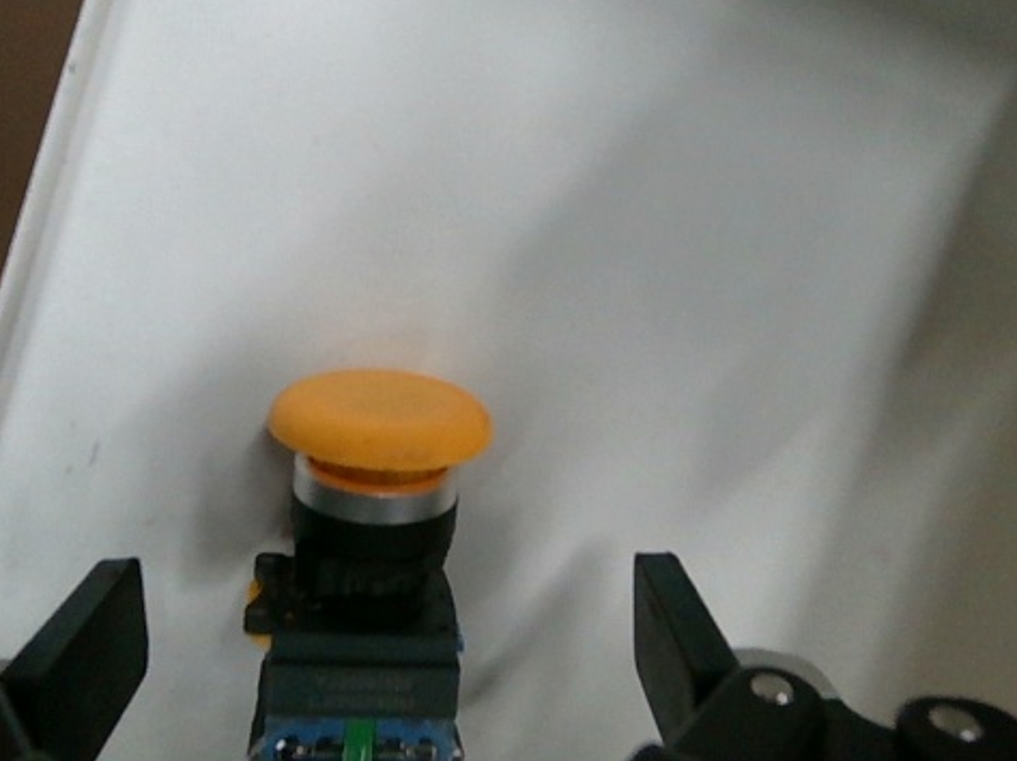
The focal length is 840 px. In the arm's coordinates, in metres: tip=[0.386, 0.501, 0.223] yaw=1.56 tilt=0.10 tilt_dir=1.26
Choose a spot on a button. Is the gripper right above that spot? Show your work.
Button: at (377, 491)
Spot straight below the gripper: (389, 570)
Offset right in the image ≈ -0.002 m
Offset up in the image ≈ 0.028 m
Image right, in the arm's axes = (cos(yaw), sin(yaw)) = (cos(1.56), sin(1.56)) = (0.011, 1.000)
Image up, in the arm's axes = (-sin(yaw), cos(yaw)) = (-1.000, 0.011)
Move = offset right × image right + offset up × image up = -0.002 × (0.011, 1.000) + 0.028 × (-1.000, 0.011) = (-0.028, -0.002) m
Goal = tip + move = (0.386, 0.501) + (-0.028, -0.002) = (0.358, 0.499) m
Length of the move = √((-0.028)² + (-0.002)²) = 0.028 m
Lined up (within 0.02 m)? 0.028 ≥ 0.02, so no
